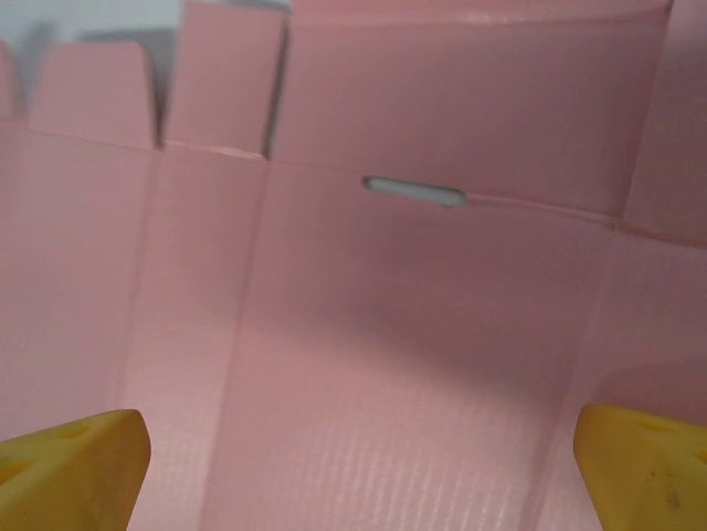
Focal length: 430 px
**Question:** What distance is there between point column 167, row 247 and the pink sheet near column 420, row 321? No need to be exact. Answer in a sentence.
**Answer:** Going straight from point column 167, row 247 to the pink sheet near column 420, row 321 covers 98 mm.

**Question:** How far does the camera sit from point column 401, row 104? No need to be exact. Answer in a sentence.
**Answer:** Relative to the camera, point column 401, row 104 sits at a depth of 117 mm.

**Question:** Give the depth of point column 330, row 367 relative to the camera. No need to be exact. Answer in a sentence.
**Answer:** Seen from the camera, point column 330, row 367 lies at a depth of 125 mm.

